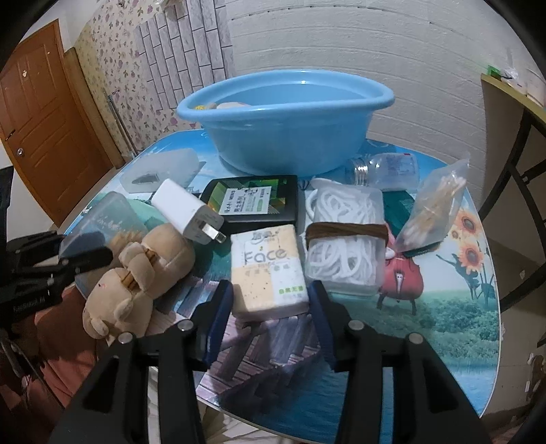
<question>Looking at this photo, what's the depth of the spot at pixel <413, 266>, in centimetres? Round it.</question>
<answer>It's 14cm away.</answer>
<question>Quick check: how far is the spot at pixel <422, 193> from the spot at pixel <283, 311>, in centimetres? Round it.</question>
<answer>approx 12cm</answer>
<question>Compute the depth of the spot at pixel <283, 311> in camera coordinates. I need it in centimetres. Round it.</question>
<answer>Roughly 12cm.</answer>
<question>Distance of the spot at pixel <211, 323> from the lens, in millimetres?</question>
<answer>Maybe 80mm.</answer>
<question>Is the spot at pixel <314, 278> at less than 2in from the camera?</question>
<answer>Nope.</answer>
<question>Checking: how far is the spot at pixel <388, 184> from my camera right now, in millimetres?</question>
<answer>The depth is 183mm.</answer>
